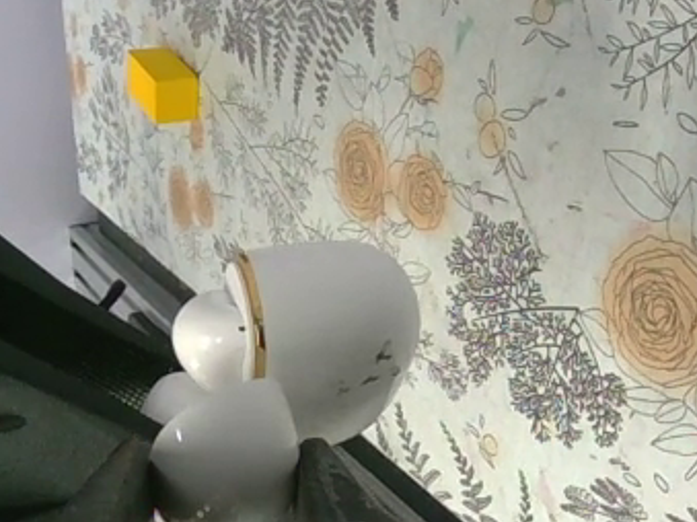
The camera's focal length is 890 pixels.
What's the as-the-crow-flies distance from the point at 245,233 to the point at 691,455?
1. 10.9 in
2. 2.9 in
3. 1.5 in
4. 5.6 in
1
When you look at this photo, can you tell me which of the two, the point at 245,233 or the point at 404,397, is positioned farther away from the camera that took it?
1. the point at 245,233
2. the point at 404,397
1
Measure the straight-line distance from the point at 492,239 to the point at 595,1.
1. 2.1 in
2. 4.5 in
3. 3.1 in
3
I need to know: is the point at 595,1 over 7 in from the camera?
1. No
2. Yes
2
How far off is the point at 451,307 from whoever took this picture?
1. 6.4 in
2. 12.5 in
2
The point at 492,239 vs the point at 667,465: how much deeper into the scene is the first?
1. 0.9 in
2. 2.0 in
2
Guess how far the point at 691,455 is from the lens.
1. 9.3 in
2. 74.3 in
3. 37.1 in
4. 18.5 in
1
